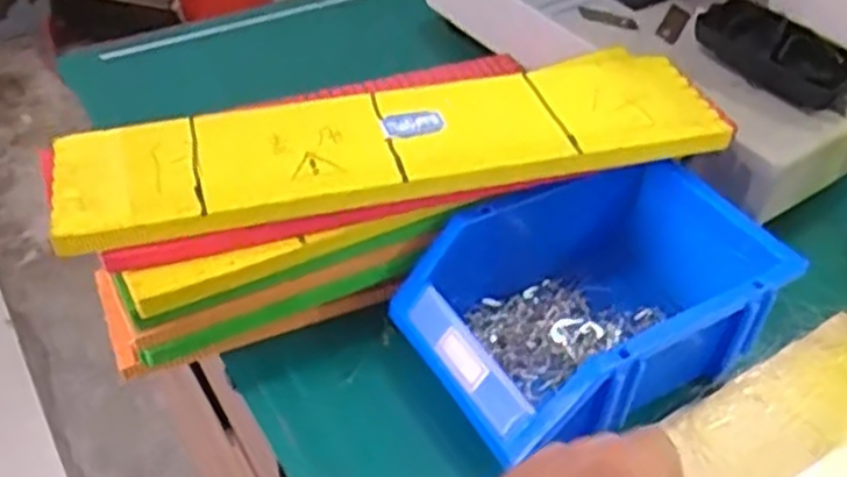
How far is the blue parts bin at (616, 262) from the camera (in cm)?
45.7
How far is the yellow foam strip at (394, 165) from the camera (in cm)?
45.2
